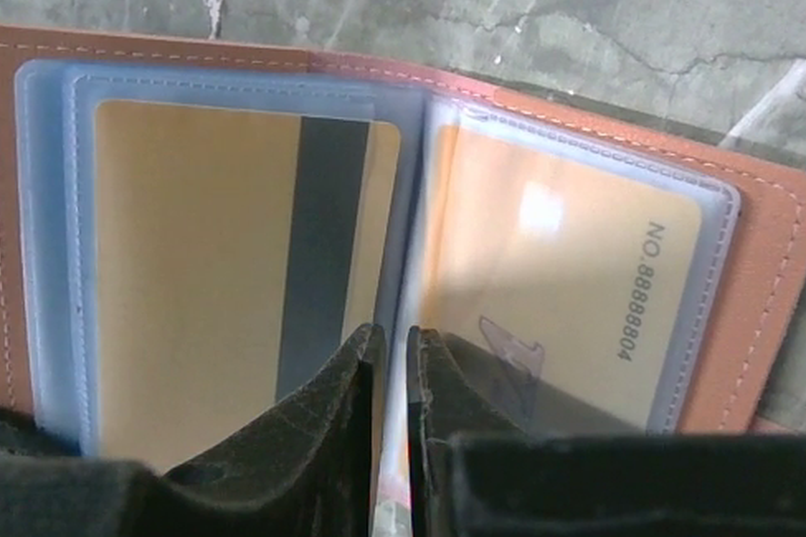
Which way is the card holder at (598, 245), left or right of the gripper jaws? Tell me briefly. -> In this image, the card holder at (598, 245) sits on the gripper's right.
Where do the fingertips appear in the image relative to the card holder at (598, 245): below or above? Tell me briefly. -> The fingertips appear below the card holder at (598, 245) in the image.
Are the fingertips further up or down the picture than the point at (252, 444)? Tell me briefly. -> The fingertips are further up in the picture.
